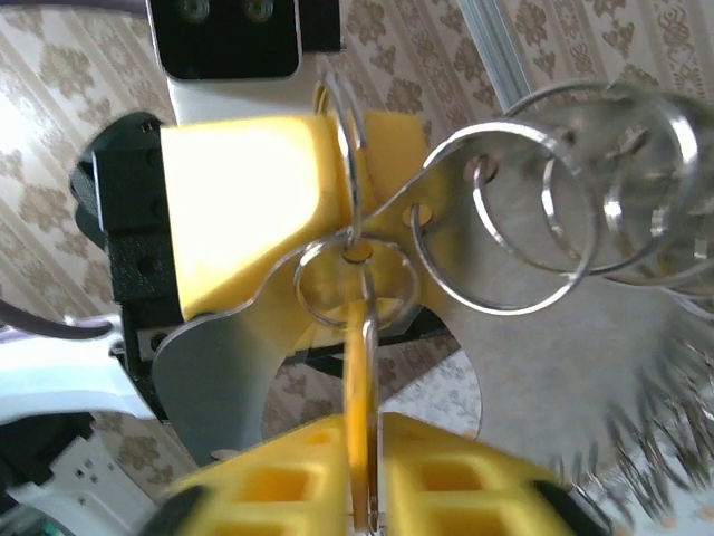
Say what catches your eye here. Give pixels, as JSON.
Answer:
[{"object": "key", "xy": [360, 357]}]

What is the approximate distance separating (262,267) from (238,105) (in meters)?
0.09

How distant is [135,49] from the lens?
61.9 cm

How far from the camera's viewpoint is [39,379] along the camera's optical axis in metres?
0.28

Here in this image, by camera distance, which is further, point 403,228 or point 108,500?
point 108,500

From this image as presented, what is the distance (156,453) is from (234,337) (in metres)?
0.82

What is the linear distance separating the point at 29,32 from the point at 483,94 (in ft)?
2.27

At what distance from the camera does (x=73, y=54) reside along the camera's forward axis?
0.60 metres

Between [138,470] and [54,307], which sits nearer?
[54,307]

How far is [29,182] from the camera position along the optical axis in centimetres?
62.0

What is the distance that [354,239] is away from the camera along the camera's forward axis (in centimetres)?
5.8

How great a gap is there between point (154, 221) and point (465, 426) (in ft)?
1.99

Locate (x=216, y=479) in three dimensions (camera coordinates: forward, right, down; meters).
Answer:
(0.065, -0.022, 0.032)

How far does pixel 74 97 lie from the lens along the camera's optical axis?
612mm

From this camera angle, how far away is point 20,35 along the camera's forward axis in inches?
22.83

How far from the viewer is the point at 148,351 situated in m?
0.13

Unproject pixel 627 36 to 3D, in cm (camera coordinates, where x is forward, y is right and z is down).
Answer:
(54.5, 33.9, -29.3)
